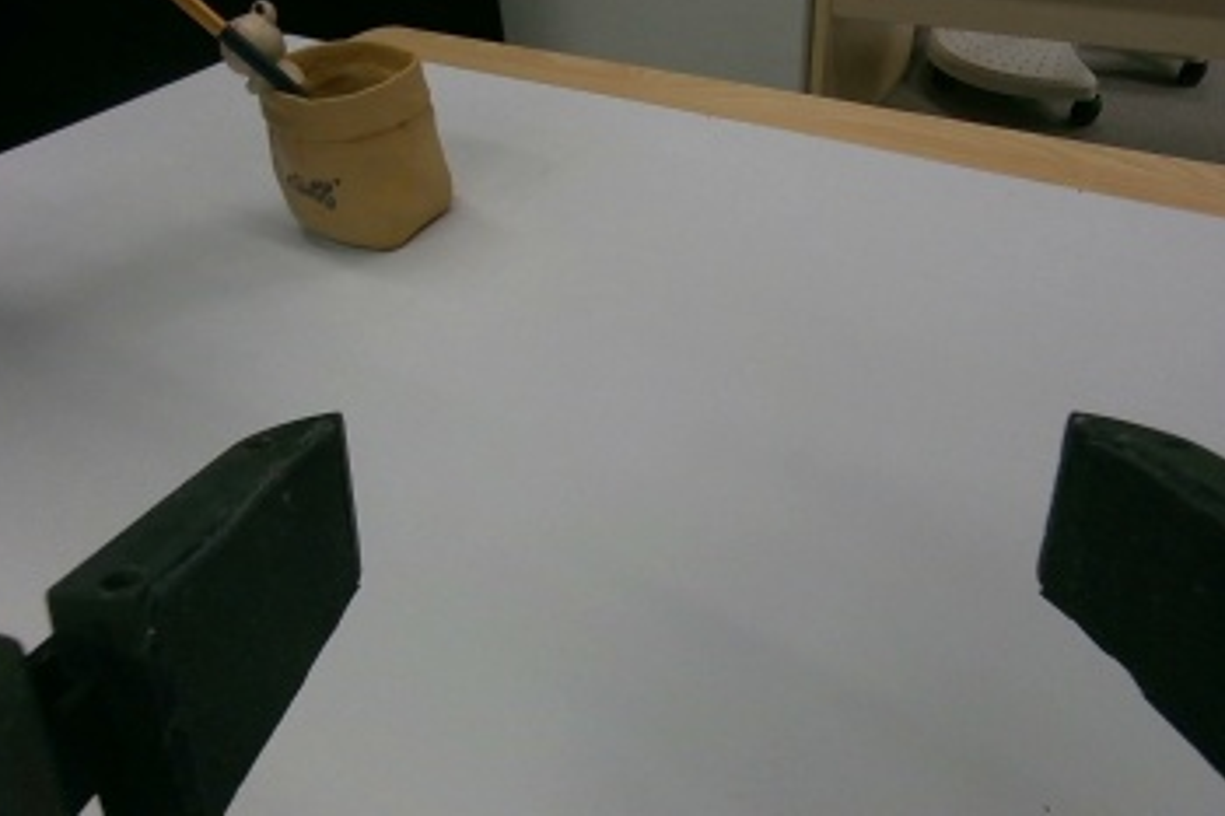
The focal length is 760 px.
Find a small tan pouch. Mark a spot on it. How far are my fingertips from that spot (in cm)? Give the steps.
Where the fingertips would meet: pixel (689, 439), depth ≈ 11.2 cm
Small tan pouch: pixel (355, 134), depth ≈ 33.1 cm
Ahead = object depth − fingertip depth = 33.1 − 11.2 = 21.9 cm
Right of the fingertips ≈ -12.8 cm
Down from the fingertips ≈ -12.0 cm
Distance = √(ahead² + right² + down²) = √(21.9² + (-12.8)² + (-12.0)²) = 28.1 cm
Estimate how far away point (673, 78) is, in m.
0.542
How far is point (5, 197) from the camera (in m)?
0.450
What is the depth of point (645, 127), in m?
0.444
